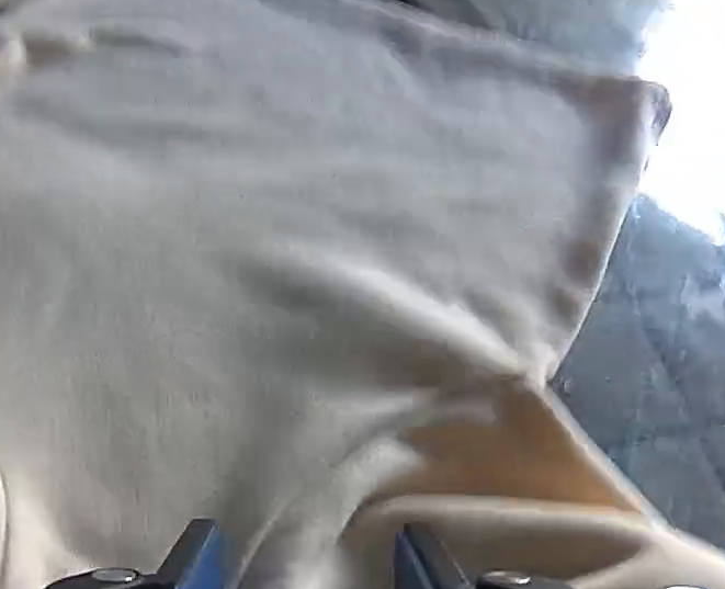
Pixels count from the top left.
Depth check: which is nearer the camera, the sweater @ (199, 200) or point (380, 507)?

Point (380, 507) is the nearer one.

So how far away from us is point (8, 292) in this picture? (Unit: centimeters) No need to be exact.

Maybe 22 cm.

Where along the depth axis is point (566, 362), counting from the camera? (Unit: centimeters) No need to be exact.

Looks like 24 cm.

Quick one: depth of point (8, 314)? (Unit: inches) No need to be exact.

About 9 in.

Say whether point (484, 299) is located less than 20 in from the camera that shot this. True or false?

true

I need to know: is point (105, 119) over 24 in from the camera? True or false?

false

